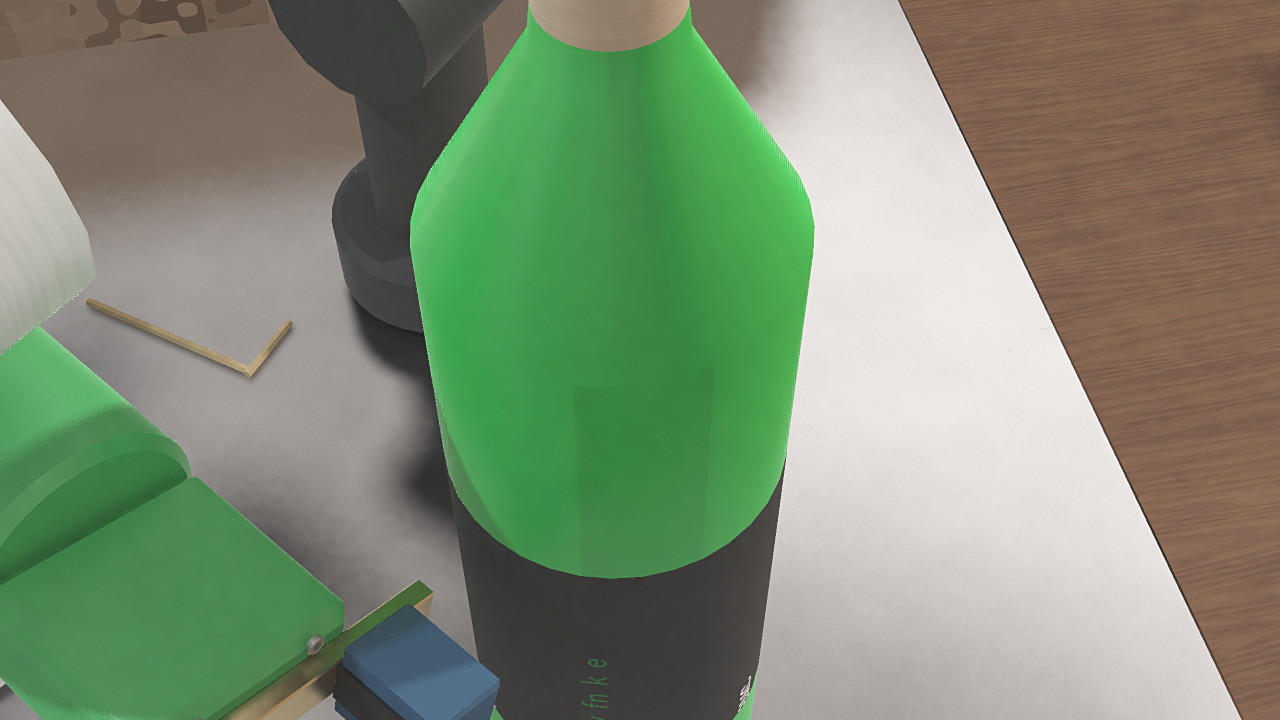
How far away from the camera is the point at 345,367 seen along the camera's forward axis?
61.8 cm

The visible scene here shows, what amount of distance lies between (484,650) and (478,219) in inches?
7.06

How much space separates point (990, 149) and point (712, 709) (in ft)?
5.39

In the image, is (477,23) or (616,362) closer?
(616,362)

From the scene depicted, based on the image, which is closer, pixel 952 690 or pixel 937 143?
pixel 952 690

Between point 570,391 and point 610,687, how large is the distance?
0.13 m

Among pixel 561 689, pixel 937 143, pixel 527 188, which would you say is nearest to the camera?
pixel 527 188

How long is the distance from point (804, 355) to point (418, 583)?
26.7cm

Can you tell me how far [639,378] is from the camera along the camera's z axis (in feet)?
1.06

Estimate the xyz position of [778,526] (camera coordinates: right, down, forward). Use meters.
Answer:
(0.049, 0.059, 0.576)

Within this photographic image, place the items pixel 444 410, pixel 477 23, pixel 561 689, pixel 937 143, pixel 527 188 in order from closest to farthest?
pixel 527 188 → pixel 444 410 → pixel 561 689 → pixel 477 23 → pixel 937 143

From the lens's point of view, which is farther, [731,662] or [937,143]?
[937,143]

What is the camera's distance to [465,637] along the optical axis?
54.9 cm

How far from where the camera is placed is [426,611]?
0.39 meters

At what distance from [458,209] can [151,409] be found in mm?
319

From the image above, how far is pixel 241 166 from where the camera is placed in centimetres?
68.3

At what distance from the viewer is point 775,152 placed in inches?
13.40

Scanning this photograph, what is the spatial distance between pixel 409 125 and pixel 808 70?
228 millimetres

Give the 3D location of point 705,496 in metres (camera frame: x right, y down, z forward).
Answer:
(0.015, 0.031, 0.367)

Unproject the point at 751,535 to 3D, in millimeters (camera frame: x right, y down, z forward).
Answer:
(28, 44, 401)

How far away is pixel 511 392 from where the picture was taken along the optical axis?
0.34 m

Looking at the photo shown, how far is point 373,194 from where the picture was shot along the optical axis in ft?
1.99

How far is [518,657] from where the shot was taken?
438mm
